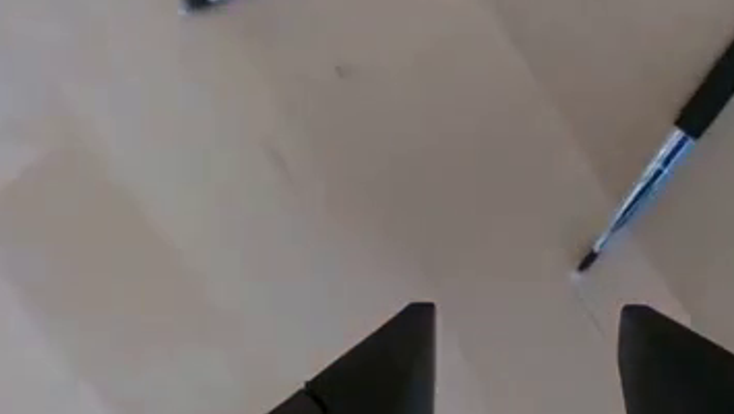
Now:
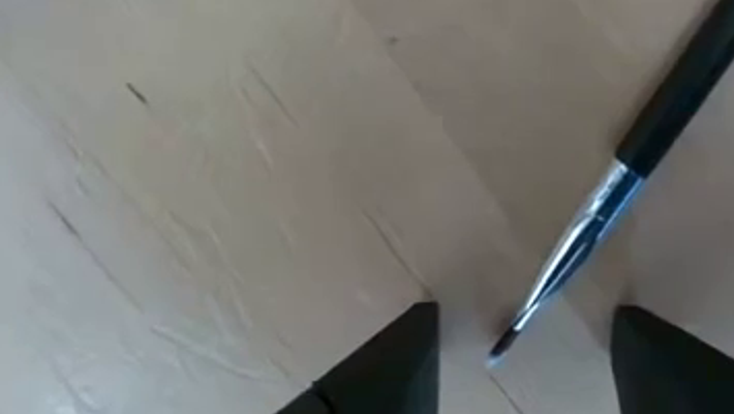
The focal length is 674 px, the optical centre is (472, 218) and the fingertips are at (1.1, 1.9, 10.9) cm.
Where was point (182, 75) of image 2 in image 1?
[369, 60]
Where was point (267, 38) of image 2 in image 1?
[427, 37]
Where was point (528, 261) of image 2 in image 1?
[608, 201]
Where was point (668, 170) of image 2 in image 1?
[715, 137]
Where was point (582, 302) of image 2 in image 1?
[644, 234]
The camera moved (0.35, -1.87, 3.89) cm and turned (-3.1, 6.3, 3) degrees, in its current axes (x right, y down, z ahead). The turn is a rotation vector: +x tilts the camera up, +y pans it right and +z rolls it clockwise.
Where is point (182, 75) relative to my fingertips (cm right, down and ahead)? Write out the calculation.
Same point in image 1: (369, 60)
Lens distortion: small
With the camera's turn undone = (369, 60) rotated by (3.1, -6.3, -3) degrees = (280, 24)
Shift in x = 280 - 182 = 98 px
Pixels from centre = 280 - 472 = -192 px
Depth = (focal length * move right - pixels from centre * move ahead) / shift = (674 * 0.35 - (-192) * 3.89) / 98 = (235.9 - (-746.88)) / 98 = 982.78 / 98 = 10.0 cm
Right of the camera = (x - centre x) * depth / focal length = (182 - 472) * 10.0 / 674 = -4.3 cm
Down from the camera = (y - centre y) * depth / focal length = (75 - 218) * 10.0 / 674 = -2.1 cm
Offset = (right, down, depth) - fingertips = (-4.3, -2.1, 10.0) - (1.1, 1.9, 10.9) = (-5.4, -4.0, -0.9) cm
Between the fingers? no
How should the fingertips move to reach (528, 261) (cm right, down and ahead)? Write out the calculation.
Same point in image 1: (608, 201)
Lens distortion: small
With the camera's turn undone = (608, 201) rotated by (3.1, -6.3, -3) degrees = (531, 160)
Shift in y = 160 - 261 = -101 px
Pixels from centre = 160 - 218 = -58 px
Depth = (focal length * move down - pixels from centre * move ahead) / shift = (674 * (-1.87) - (-58) * 3.89) / (-101) = (-1260.38 - (-225.62)) / (-101) = -1034.76 / (-101) = 10.2 cm
Right of the camera = (x - centre x) * depth / focal length = (528 - 472) * 10.2 / 674 = 0.8 cm
Down from the camera = (y - centre y) * depth / focal length = (261 - 218) * 10.2 / 674 = 0.7 cm
Offset = (right, down, depth) - fingertips = (0.8, 0.7, 10.2) - (1.1, 1.9, 10.9) = (-0.3, -1.2, -0.7) cm
Between the fingers? maybe
